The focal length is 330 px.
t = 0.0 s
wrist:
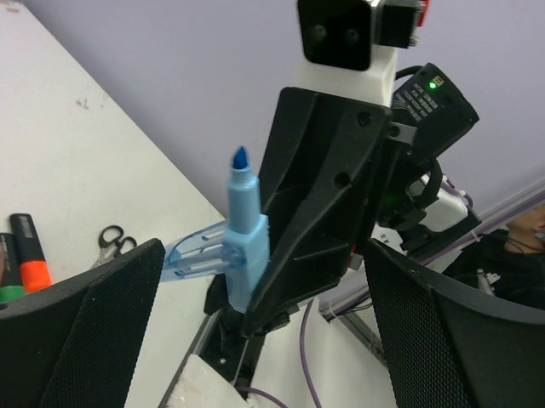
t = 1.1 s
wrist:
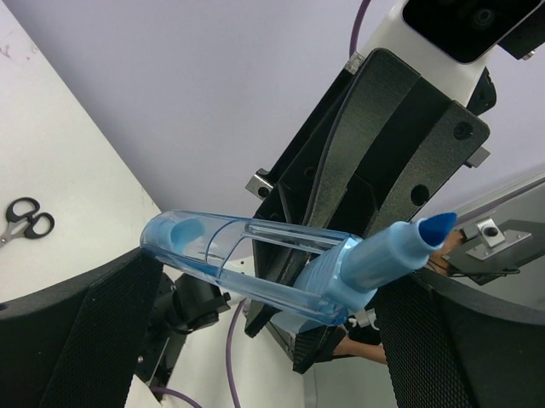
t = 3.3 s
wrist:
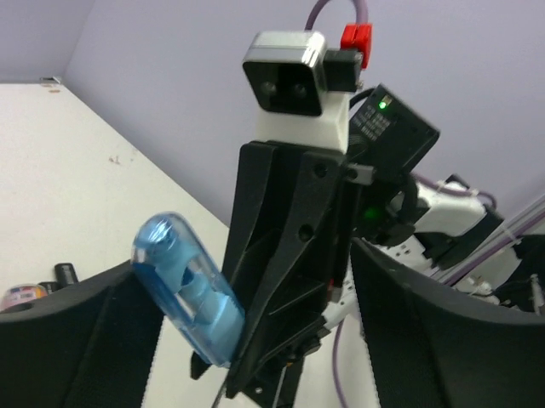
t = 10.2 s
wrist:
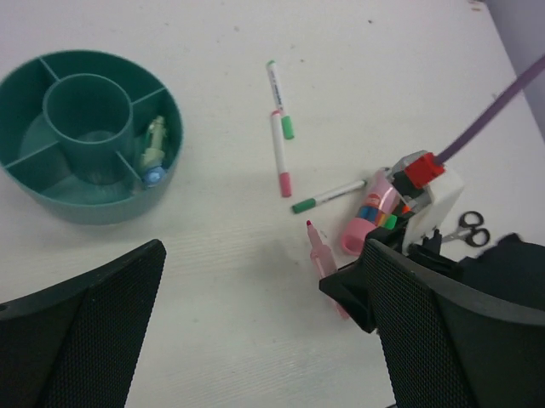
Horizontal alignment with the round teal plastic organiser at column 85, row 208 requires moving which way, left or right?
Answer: Left, no doubt.
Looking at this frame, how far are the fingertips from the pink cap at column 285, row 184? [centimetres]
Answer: I'd put it at 28.4 cm.
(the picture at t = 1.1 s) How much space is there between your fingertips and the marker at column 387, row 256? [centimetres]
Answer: About 8.4 cm straight-line.
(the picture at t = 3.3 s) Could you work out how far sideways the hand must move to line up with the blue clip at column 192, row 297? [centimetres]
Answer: Best guess: 2.1 cm to the left.
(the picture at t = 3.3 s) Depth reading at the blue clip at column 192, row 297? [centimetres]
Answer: Approximately 11.1 cm.
